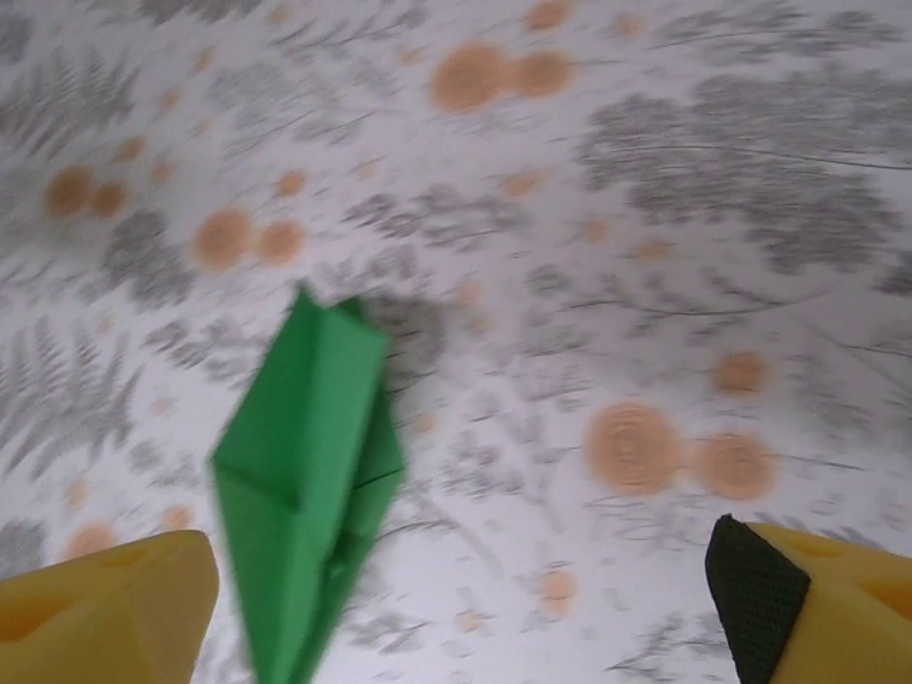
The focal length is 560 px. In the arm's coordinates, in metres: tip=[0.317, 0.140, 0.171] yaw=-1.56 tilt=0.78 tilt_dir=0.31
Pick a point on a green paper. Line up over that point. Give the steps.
Green paper: at (308, 455)
Going straight down, the gripper lands at: (569, 528)
Gap right in the image ≈ -0.118 m
Gap up in the image ≈ 0.035 m
Image right, in the arm's axes = (cos(yaw), sin(yaw)) = (cos(-1.56), sin(-1.56)) = (0.011, -1.000)
Image up, in the arm's axes = (-sin(yaw), cos(yaw)) = (1.000, 0.011)
Move = gap right × image right + gap up × image up = -0.118 × (0.011, -1.000) + 0.035 × (1.000, 0.011) = (0.034, 0.118) m
New position = tip + move = (0.317, 0.140) + (0.034, 0.118) = (0.351, 0.258) m
Distance to move = √(0.034² + 0.118²) = 0.123 m
Lined up to begin with (within 0.02 m)? 0.123 ≥ 0.02, so no
